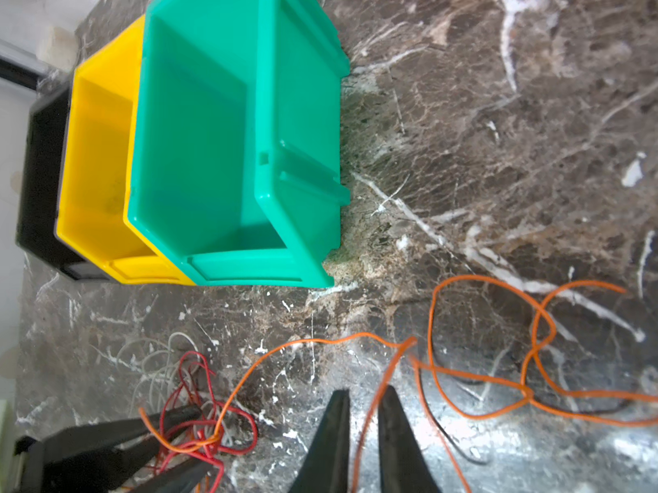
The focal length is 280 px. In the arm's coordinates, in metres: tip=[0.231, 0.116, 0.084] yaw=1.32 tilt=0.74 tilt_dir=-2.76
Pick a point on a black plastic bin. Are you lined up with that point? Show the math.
Black plastic bin: at (37, 240)
Going straight down, the gripper lands at: (427, 352)
Error right in the picture ≈ -0.399 m
Error up in the picture ≈ 0.074 m
Picture right, in the arm's axes = (cos(yaw), sin(yaw)) = (cos(1.32), sin(1.32)) = (0.248, 0.969)
Picture up, in the arm's axes = (-sin(yaw), cos(yaw)) = (-0.969, 0.248)
Move = error right · picture right + error up · picture up = -0.399 · (0.248, 0.969) + 0.074 · (-0.969, 0.248) = (-0.171, -0.368) m
Target = tip + move = (0.231, 0.116) + (-0.171, -0.368) = (0.060, -0.252) m
Distance to move = √((-0.171)² + (-0.368)²) = 0.406 m
Lined up (within 0.02 m)? 0.406 ≥ 0.02, so no
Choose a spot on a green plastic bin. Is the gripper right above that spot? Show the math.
Green plastic bin: at (239, 196)
Going straight down, the gripper lands at: (427, 352)
Error right in the picture ≈ -0.159 m
Error up in the picture ≈ 0.105 m
Picture right, in the arm's axes = (cos(yaw), sin(yaw)) = (cos(1.32), sin(1.32)) = (0.248, 0.969)
Picture up, in the arm's axes = (-sin(yaw), cos(yaw)) = (-0.969, 0.248)
Move = error right · picture right + error up · picture up = -0.159 · (0.248, 0.969) + 0.105 · (-0.969, 0.248) = (-0.141, -0.128) m
Target = tip + move = (0.231, 0.116) + (-0.141, -0.128) = (0.090, -0.012) m
Distance to move = √((-0.141)² + (-0.128)²) = 0.190 m
Lined up (within 0.02 m)? 0.190 ≥ 0.02, so no
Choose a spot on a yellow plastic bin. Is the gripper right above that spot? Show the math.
Yellow plastic bin: at (91, 228)
Going straight down, the gripper lands at: (427, 352)
Error right in the picture ≈ -0.277 m
Error up in the picture ≈ 0.078 m
Picture right, in the arm's axes = (cos(yaw), sin(yaw)) = (cos(1.32), sin(1.32)) = (0.248, 0.969)
Picture up, in the arm's axes = (-sin(yaw), cos(yaw)) = (-0.969, 0.248)
Move = error right · picture right + error up · picture up = -0.277 · (0.248, 0.969) + 0.078 · (-0.969, 0.248) = (-0.144, -0.249) m
Target = tip + move = (0.231, 0.116) + (-0.144, -0.249) = (0.087, -0.133) m
Distance to move = √((-0.144)² + (-0.249)²) = 0.288 m
Lined up (within 0.02 m)? 0.288 ≥ 0.02, so no
